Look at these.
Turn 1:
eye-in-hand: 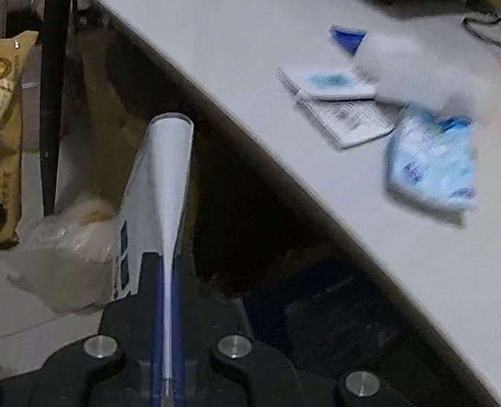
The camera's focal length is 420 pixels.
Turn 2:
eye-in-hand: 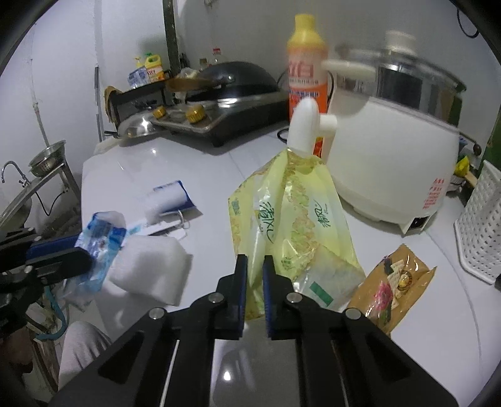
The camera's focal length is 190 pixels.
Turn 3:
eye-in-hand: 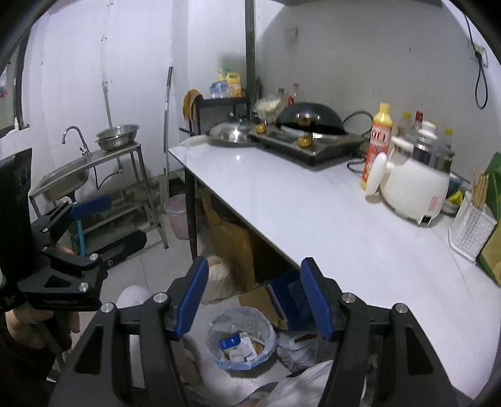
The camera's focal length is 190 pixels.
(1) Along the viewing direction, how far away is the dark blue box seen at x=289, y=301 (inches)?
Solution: 20.9 inches
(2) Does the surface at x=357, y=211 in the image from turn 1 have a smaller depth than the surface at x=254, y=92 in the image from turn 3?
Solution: yep
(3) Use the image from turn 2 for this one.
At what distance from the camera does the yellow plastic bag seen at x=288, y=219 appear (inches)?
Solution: 4.9 inches
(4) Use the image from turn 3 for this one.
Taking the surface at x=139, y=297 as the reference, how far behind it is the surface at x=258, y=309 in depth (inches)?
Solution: 6.8 inches
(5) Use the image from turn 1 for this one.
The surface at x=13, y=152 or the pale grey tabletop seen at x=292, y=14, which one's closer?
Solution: the surface at x=13, y=152
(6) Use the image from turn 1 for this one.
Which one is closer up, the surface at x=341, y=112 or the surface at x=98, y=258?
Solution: the surface at x=341, y=112
